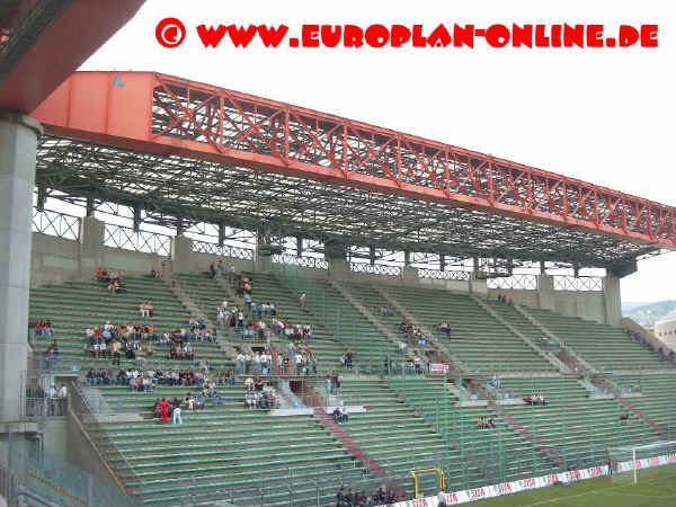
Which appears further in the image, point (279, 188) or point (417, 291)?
point (417, 291)

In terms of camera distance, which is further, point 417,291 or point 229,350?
point 417,291

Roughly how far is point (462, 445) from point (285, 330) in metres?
10.9

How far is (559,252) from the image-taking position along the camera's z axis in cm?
5800

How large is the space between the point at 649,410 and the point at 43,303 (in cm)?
3501

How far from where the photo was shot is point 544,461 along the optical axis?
33969 millimetres

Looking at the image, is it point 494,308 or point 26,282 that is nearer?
point 26,282

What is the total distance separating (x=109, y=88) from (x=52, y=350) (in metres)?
9.13

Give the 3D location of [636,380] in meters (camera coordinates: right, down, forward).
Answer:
(19.55, 8.32, 50.06)

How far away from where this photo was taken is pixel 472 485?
29.6 m

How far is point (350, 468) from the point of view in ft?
89.7

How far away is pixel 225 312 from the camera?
3622 cm

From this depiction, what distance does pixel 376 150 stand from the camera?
3281 centimetres

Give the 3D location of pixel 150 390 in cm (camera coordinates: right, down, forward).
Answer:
(-677, 494, 2752)

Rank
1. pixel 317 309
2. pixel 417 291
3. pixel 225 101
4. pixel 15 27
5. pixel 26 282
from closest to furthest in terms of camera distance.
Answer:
pixel 15 27
pixel 26 282
pixel 225 101
pixel 317 309
pixel 417 291

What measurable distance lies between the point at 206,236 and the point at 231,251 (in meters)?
1.91

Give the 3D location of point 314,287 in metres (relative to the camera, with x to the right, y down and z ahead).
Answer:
(-1.35, 2.01, 44.59)

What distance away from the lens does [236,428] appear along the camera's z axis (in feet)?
88.9

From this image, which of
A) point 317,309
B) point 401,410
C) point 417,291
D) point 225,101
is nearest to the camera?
point 225,101

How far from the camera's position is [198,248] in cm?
4247

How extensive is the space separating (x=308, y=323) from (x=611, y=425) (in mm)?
17197

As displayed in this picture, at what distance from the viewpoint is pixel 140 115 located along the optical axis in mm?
26109

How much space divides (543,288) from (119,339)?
132 feet
